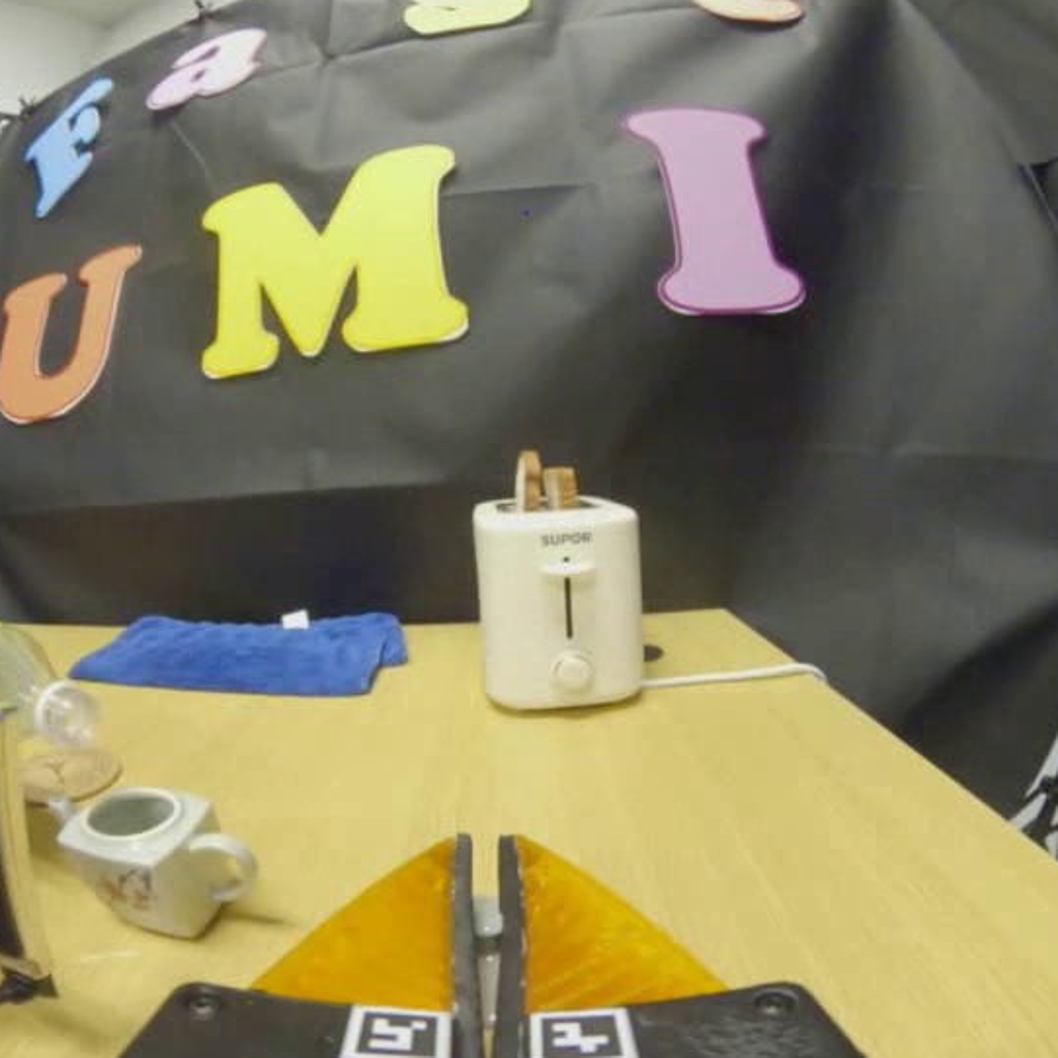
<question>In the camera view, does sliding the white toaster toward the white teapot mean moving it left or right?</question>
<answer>left</answer>
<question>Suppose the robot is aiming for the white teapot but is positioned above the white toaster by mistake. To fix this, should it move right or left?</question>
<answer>left</answer>
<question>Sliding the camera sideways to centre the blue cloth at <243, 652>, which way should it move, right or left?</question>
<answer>left</answer>
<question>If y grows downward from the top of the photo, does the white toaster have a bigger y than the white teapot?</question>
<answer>no</answer>
